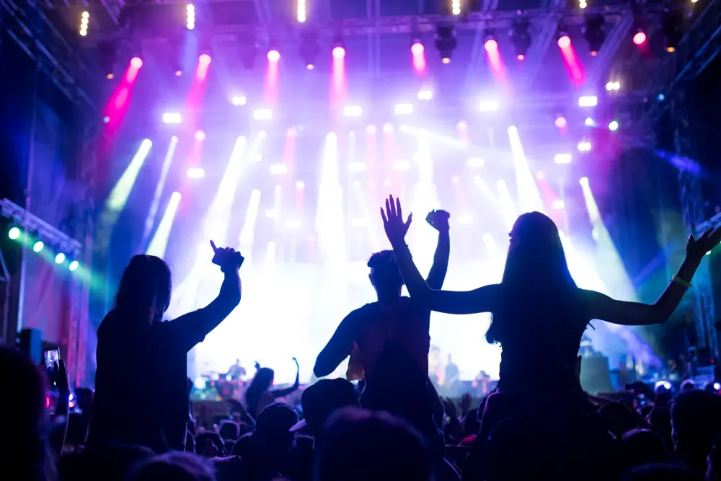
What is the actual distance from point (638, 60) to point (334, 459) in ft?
44.1

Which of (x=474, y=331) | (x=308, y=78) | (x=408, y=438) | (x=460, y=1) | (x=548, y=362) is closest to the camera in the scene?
(x=408, y=438)

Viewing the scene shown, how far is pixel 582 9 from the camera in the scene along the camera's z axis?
9.73 metres

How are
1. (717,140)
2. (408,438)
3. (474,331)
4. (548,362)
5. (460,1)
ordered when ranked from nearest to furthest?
(408,438), (548,362), (460,1), (717,140), (474,331)

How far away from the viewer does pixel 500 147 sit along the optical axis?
16.5 metres

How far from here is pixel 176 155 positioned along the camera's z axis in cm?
1605

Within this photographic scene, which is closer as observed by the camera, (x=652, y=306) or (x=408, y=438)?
(x=408, y=438)

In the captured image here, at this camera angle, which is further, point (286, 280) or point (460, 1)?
point (286, 280)

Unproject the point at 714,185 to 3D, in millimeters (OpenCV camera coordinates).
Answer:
(6720, -1041, 11523)

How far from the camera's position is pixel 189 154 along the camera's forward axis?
53.4ft

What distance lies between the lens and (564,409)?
1.99m

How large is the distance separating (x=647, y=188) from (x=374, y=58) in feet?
25.1

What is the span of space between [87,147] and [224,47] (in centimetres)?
351

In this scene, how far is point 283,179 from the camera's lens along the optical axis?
59.3ft

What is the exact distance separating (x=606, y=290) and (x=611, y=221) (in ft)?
6.34

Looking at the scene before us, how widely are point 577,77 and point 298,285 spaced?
991 centimetres

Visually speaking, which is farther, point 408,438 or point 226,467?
point 226,467

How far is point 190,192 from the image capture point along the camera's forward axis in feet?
56.0

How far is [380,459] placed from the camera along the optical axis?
1.23 metres

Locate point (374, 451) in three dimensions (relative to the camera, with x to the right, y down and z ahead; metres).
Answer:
(0.03, 0.43, 1.24)

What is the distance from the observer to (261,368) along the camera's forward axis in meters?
6.95

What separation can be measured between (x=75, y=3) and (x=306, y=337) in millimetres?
10897

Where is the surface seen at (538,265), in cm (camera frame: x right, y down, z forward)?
(69, 10, 234)
